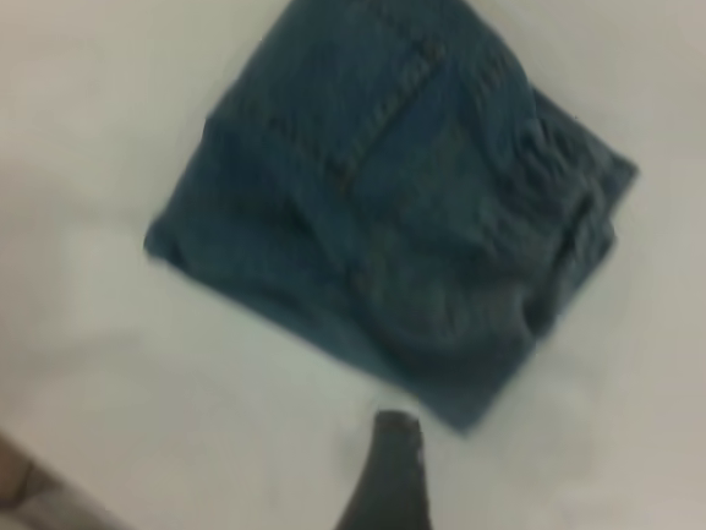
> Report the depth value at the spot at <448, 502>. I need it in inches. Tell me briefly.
Somewhere near 19.5 in.
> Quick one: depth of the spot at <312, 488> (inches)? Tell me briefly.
It's roughly 19.6 in from the lens.
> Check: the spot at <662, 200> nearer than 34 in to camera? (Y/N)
Y.
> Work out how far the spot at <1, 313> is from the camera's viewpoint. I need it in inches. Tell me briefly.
Roughly 20.1 in.
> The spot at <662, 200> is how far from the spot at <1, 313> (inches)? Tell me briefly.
I'd say 17.9 in.
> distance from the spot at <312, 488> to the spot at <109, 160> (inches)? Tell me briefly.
Close to 10.5 in.
